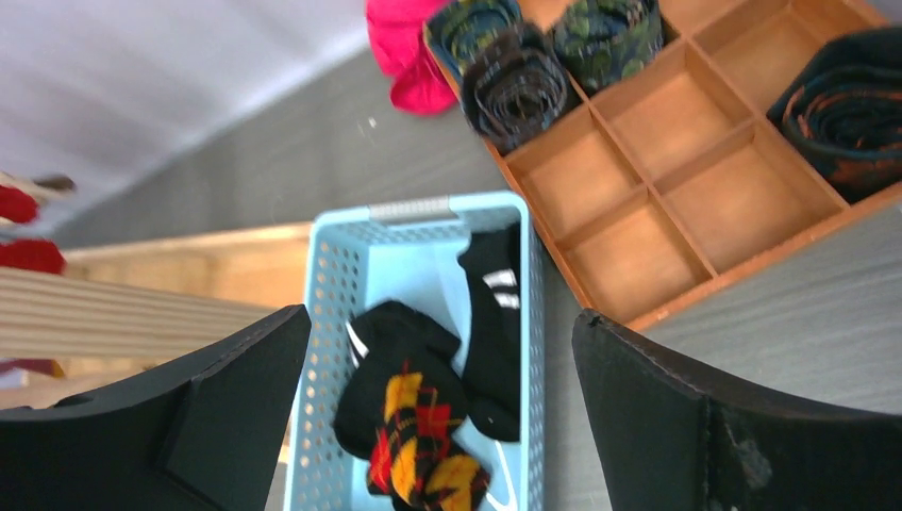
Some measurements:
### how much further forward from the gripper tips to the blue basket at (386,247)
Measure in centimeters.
approximately 24.1cm

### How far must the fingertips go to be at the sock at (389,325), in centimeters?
approximately 26.6cm

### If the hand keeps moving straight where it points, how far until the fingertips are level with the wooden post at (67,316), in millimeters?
approximately 63mm

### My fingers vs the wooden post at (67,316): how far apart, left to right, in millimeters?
left 216mm

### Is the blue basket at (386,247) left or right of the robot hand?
left

